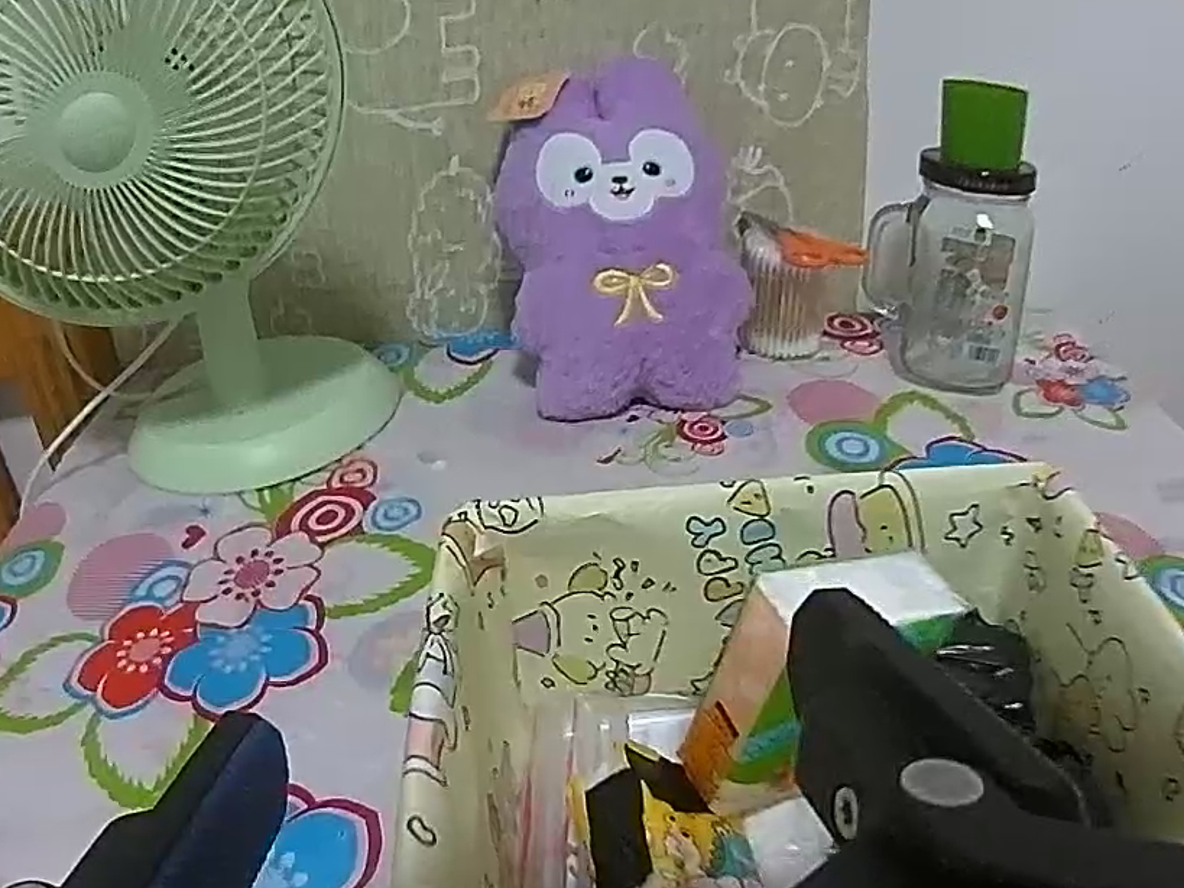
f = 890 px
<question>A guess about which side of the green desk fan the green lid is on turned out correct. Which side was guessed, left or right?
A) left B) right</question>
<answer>B</answer>
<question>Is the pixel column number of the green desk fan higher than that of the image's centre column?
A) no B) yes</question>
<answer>A</answer>
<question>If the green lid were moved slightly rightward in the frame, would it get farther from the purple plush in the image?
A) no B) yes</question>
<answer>B</answer>
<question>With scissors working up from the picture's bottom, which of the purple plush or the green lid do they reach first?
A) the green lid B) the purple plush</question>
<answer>B</answer>
